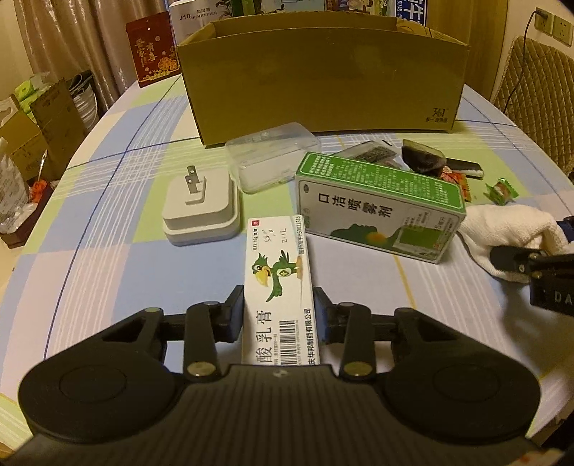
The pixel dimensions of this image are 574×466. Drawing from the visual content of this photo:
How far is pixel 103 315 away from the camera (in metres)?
0.168

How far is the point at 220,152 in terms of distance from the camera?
298mm

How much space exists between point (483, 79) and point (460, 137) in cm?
80.2

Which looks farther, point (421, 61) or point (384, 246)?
point (421, 61)

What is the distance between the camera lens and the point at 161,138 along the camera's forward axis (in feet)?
1.110

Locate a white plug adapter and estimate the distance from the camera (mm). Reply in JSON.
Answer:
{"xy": [200, 211], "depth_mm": 195}

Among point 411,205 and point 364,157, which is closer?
point 411,205

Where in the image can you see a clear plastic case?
[273,157]

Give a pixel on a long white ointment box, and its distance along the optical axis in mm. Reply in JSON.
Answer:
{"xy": [277, 265], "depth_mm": 155}

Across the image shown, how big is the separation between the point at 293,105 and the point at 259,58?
0.066 meters

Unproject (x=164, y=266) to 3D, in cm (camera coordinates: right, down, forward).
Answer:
(-9.2, 3.2, 19.8)

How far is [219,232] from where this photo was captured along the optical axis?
204 mm

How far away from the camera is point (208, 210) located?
19.5 centimetres

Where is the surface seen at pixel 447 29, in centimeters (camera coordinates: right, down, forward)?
(54.1, -63.5, 55.0)

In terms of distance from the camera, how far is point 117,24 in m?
0.951

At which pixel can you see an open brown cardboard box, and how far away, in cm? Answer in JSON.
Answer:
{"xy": [322, 78], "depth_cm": 24.8}

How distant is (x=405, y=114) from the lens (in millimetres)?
284

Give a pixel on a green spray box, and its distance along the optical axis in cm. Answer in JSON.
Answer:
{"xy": [379, 211], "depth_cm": 16.6}

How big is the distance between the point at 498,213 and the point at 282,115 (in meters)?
0.237

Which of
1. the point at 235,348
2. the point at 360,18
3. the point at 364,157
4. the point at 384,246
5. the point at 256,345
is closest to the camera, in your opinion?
the point at 256,345

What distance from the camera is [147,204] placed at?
0.821ft

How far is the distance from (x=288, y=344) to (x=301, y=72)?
247 millimetres
